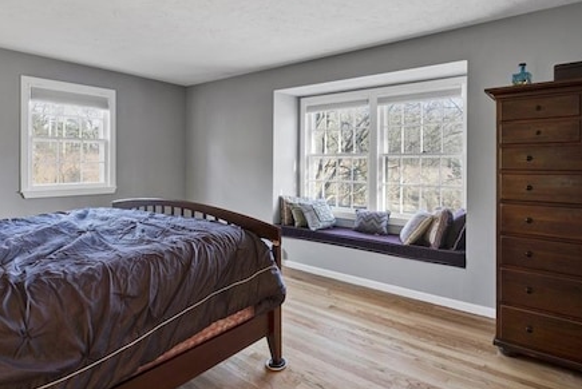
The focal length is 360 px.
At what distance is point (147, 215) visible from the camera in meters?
2.81

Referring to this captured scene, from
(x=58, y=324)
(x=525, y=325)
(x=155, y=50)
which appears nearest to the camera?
(x=58, y=324)

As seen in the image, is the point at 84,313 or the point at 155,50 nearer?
the point at 84,313

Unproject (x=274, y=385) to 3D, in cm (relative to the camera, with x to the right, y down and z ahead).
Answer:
(-8, 106, 214)

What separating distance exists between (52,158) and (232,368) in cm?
334

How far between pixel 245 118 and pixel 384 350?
325 cm

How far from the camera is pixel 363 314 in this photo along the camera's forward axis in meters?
3.03

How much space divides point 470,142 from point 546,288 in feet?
4.15

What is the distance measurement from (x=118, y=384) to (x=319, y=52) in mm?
3236

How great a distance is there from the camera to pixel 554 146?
82.3 inches

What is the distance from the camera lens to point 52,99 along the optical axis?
13.6 ft

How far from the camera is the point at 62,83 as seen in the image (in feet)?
13.7

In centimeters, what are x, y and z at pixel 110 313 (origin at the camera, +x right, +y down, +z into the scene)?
(-71, 46, 153)

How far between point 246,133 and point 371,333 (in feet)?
9.58

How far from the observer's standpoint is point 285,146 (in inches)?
179

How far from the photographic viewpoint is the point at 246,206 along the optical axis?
4.80 m

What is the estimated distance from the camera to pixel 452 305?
10.2 feet

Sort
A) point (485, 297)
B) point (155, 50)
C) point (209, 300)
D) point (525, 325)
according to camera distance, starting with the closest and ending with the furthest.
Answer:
point (209, 300) < point (525, 325) < point (485, 297) < point (155, 50)

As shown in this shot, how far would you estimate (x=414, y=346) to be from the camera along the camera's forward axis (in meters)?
2.51

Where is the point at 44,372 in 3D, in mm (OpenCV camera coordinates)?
(-827, 595, 1342)

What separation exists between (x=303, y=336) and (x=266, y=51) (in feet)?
8.88

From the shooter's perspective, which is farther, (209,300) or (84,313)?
(209,300)

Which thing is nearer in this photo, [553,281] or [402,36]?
[553,281]
